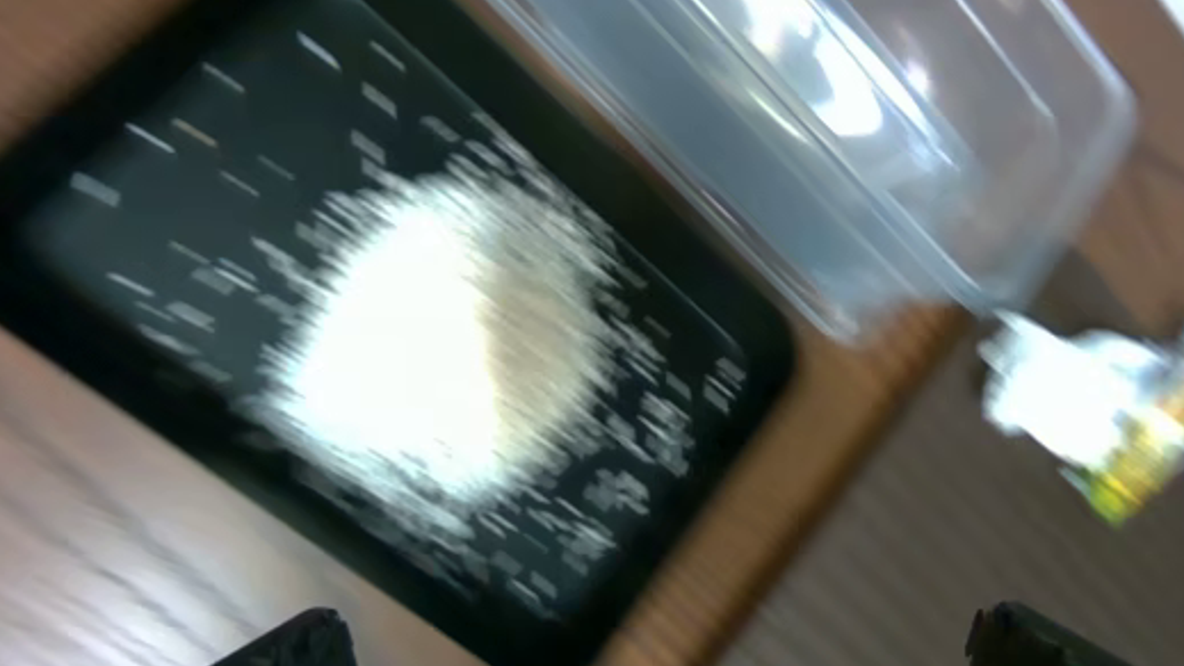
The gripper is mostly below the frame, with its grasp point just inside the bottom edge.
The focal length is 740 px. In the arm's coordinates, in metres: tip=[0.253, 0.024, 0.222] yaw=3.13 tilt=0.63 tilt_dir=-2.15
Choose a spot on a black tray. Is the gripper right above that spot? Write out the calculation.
Black tray: pixel (153, 195)
Spot straight below the gripper: (452, 496)
Gap right in the image ≈ -0.112 m
Gap up in the image ≈ 0.115 m
Image right, in the arm's axes = (cos(yaw), sin(yaw)) = (cos(3.13), sin(3.13)) = (-1.000, 0.012)
Image up, in the arm's axes = (-sin(yaw), cos(yaw)) = (-0.012, -1.000)
Move = gap right × image right + gap up × image up = -0.112 × (-1.000, 0.012) + 0.115 × (-0.012, -1.000) = (0.111, -0.116) m
New position = tip + move = (0.253, 0.024) + (0.111, -0.116) = (0.364, -0.092) m
Distance to move = √(0.111² + (-0.116)²) = 0.161 m
Lined up (within 0.02 m)? 0.161 ≥ 0.02, so no
